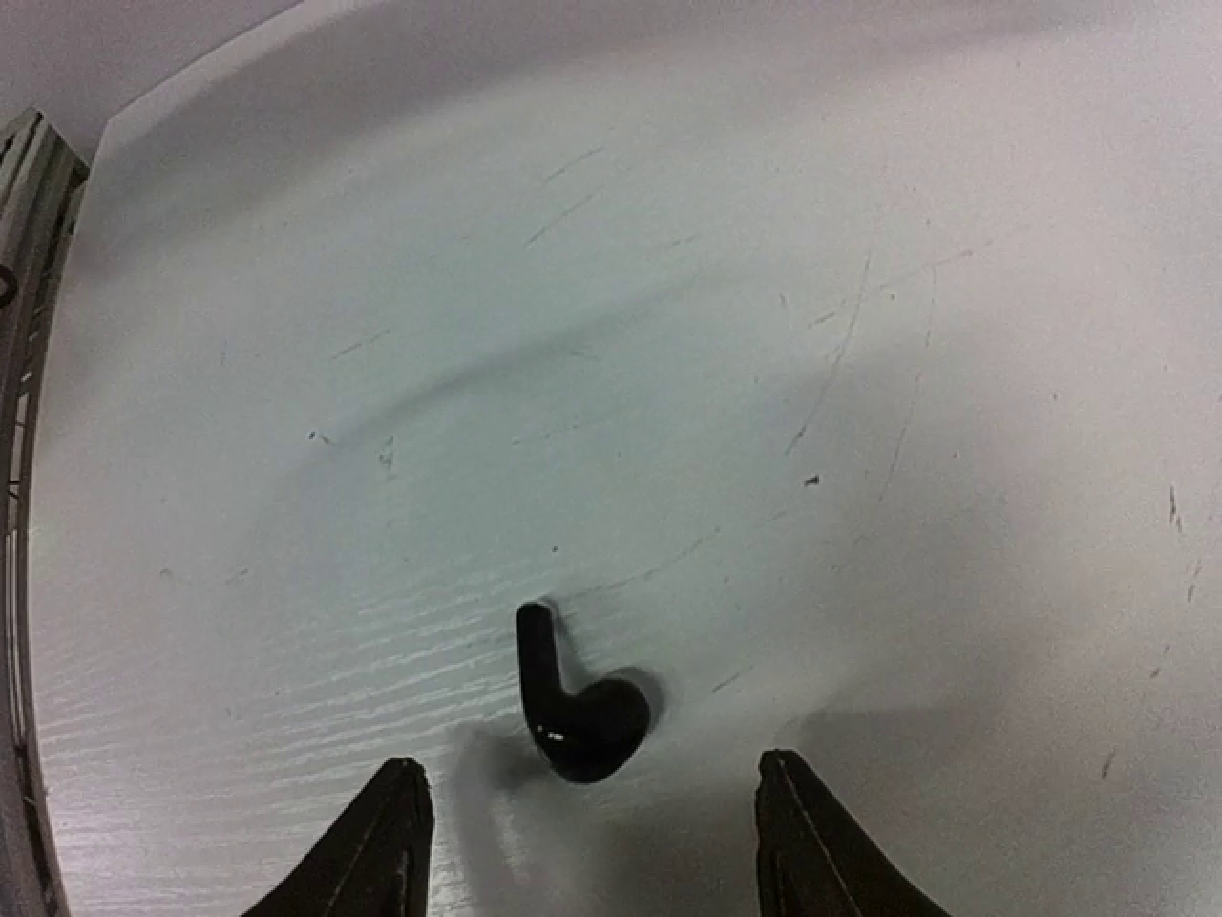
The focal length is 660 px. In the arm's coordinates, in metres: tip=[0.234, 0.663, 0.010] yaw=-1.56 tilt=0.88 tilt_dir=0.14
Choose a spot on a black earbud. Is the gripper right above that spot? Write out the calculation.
Black earbud: pixel (587, 730)
Going straight down, the gripper lands at: (601, 790)
Error right in the picture ~ -0.001 m
Error up in the picture ~ 0.010 m
Picture right, in the arm's axes = (cos(yaw), sin(yaw)) = (cos(-1.56), sin(-1.56)) = (0.011, -1.000)
Picture up, in the arm's axes = (-sin(yaw), cos(yaw)) = (1.000, 0.011)
Move = error right * picture right + error up * picture up = -0.001 * (0.011, -1.000) + 0.010 * (1.000, 0.011) = (0.010, 0.001) m
Target = tip + move = (0.234, 0.663) + (0.010, 0.001) = (0.244, 0.664) m
Distance to move = sqrt(0.010**2 + 0.001**2) = 0.010 m
Lined up (within 0.02 m)? 0.010 < 0.02, so yes
